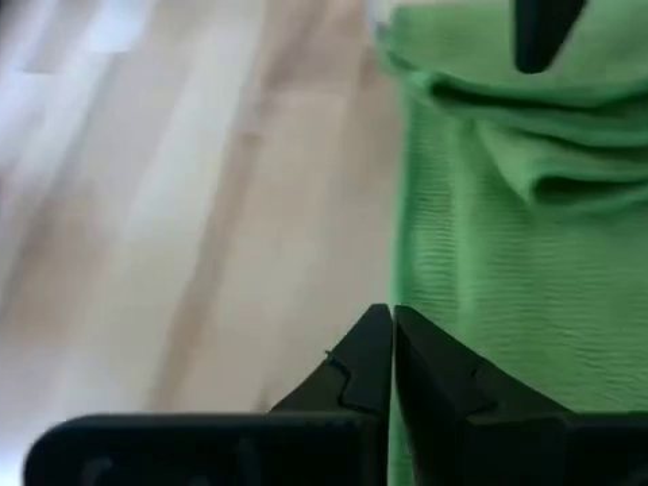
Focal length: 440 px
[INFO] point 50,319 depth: 19.4 cm.
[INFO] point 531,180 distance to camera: 11.3 cm.
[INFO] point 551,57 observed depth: 10.5 cm.
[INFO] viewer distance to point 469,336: 11.6 cm.
